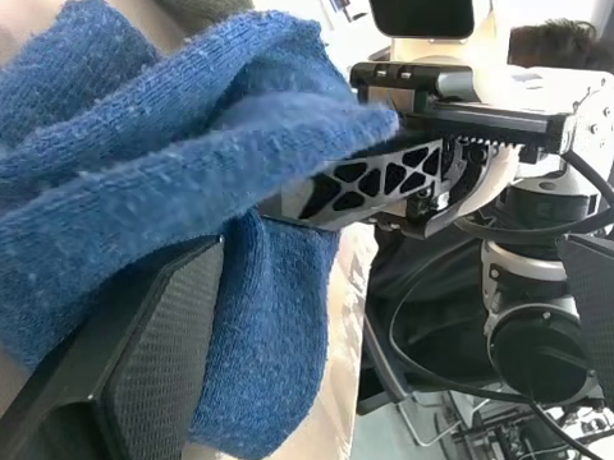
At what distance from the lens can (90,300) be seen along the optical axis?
0.073 metres

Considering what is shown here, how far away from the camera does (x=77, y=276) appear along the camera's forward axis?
0.232ft

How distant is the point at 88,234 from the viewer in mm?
70

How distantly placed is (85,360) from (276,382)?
0.185 feet

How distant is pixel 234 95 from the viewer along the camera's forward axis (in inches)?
3.93

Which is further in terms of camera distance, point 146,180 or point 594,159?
point 594,159

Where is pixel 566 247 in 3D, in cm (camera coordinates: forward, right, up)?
(9.9, 5.3, -0.4)

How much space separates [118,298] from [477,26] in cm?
13.3

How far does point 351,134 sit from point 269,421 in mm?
64

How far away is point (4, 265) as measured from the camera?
0.066 meters

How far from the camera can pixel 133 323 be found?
0.066m

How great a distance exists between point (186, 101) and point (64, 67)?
0.026m

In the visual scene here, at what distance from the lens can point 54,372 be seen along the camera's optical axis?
0.201 feet

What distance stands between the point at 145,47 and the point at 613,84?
0.215m

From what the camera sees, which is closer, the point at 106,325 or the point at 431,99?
the point at 106,325

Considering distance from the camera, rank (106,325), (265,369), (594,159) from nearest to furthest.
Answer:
1. (106,325)
2. (265,369)
3. (594,159)

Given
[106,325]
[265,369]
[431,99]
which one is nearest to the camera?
[106,325]

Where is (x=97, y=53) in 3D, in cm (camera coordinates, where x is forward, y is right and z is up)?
(10.3, -4.2, 3.6)

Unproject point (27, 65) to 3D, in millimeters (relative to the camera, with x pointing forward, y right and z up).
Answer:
(90, -49, 29)

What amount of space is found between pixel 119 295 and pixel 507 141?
11.7 centimetres

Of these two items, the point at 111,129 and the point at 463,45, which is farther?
the point at 463,45

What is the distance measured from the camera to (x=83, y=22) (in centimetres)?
10.3

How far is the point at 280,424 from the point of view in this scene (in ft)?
0.366
